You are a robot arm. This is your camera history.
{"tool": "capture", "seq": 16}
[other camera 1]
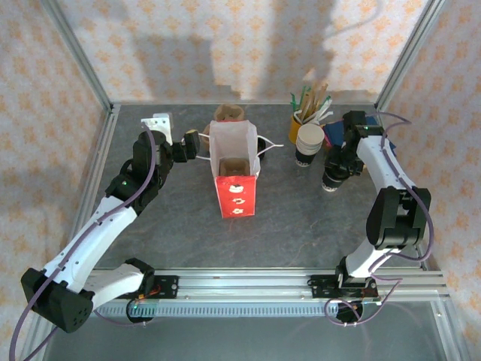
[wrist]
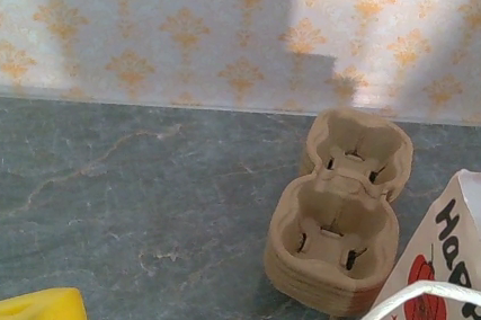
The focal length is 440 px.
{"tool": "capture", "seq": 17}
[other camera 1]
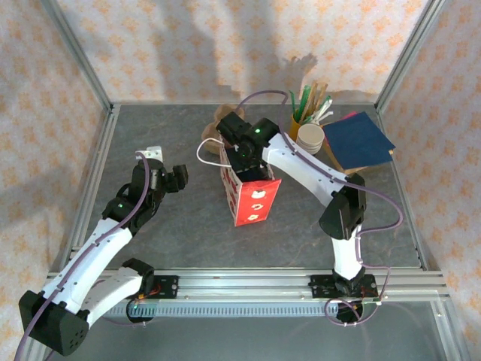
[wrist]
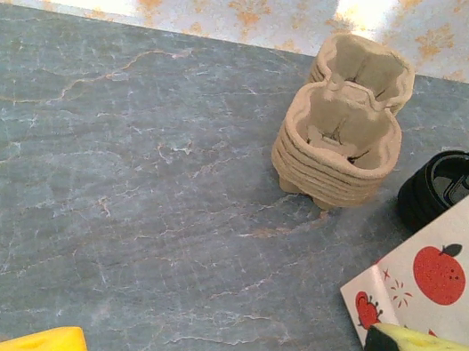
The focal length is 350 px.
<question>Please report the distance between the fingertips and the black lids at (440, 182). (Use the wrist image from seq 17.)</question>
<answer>Approximately 34.9 cm.</answer>
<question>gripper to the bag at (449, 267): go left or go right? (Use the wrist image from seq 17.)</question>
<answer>Right.</answer>
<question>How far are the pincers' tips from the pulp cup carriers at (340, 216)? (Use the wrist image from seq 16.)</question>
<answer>Approximately 32.7 cm.</answer>
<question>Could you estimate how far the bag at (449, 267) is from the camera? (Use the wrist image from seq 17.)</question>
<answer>Approximately 20.4 cm.</answer>
